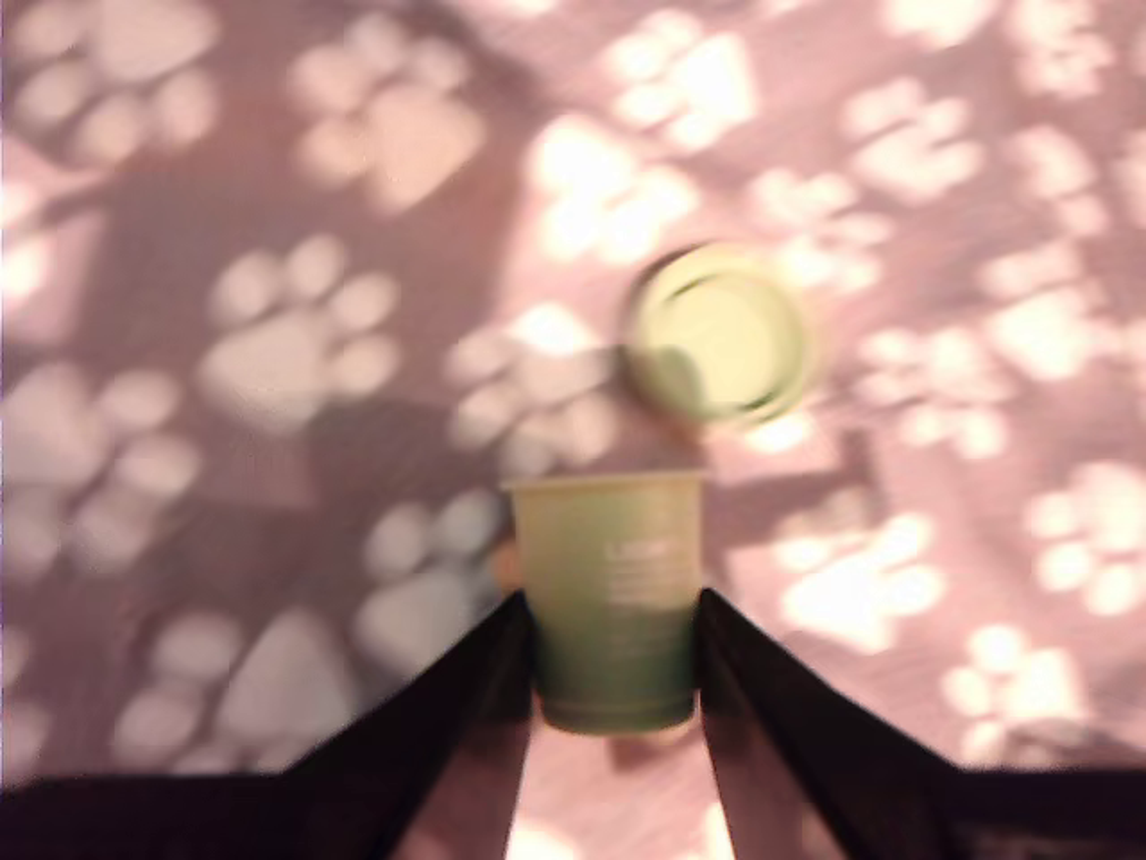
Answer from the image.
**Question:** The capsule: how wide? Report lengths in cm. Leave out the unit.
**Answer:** 2.4

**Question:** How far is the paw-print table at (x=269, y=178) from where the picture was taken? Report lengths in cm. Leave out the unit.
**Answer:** 14.3

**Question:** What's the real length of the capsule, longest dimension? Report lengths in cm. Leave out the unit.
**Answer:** 3.6

